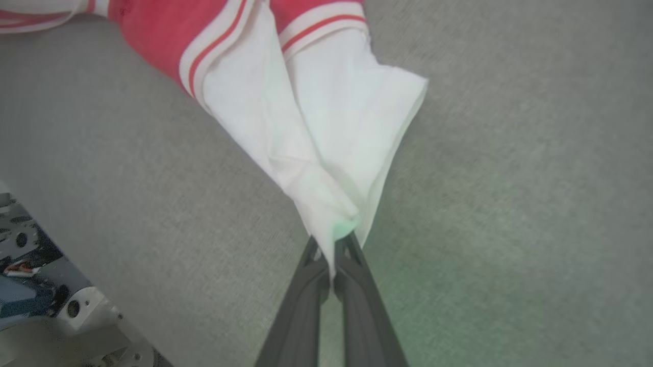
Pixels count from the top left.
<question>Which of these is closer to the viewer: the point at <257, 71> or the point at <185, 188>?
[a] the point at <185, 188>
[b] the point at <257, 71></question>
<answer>[b] the point at <257, 71></answer>
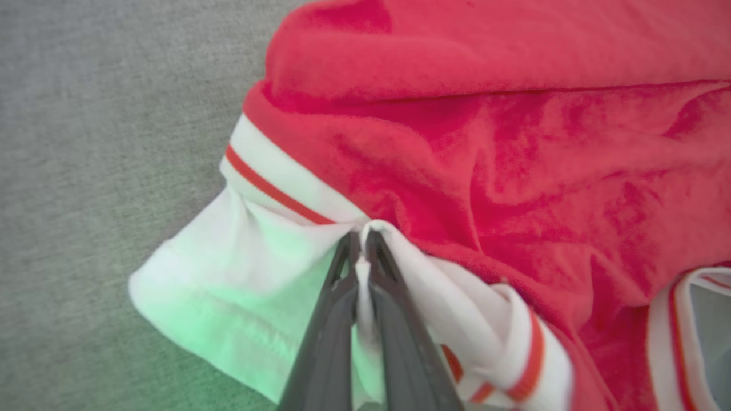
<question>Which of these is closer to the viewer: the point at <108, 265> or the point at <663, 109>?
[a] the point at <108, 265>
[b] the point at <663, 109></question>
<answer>[a] the point at <108, 265></answer>
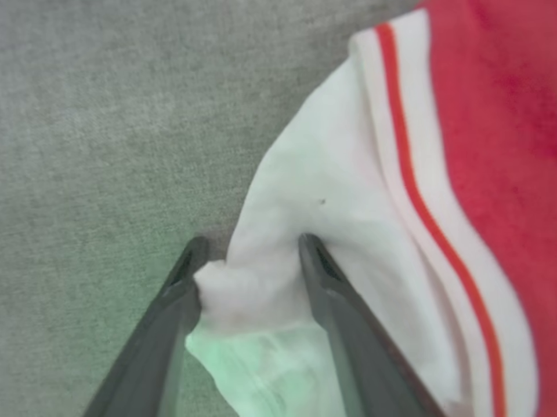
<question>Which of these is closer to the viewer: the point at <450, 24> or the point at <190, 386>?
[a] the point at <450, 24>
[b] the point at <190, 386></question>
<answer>[a] the point at <450, 24></answer>
